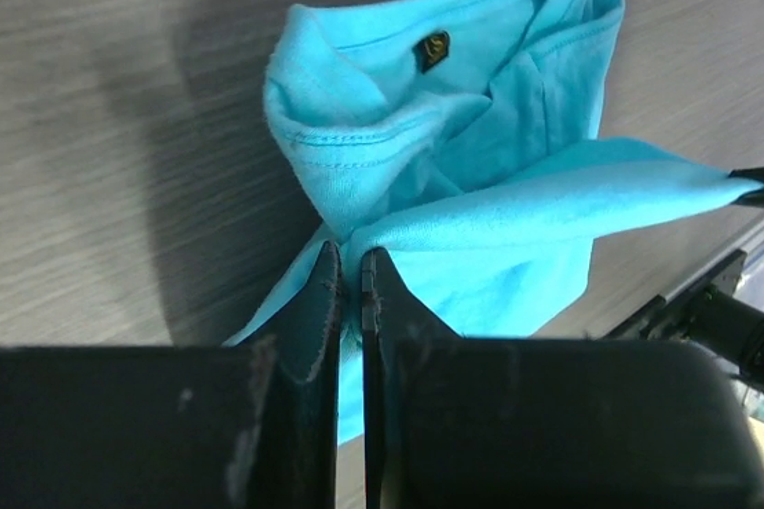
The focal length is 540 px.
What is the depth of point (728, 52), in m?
0.425
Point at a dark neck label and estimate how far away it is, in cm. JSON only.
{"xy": [434, 48], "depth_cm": 23.6}
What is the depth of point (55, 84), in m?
0.164
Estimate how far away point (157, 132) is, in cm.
18.8
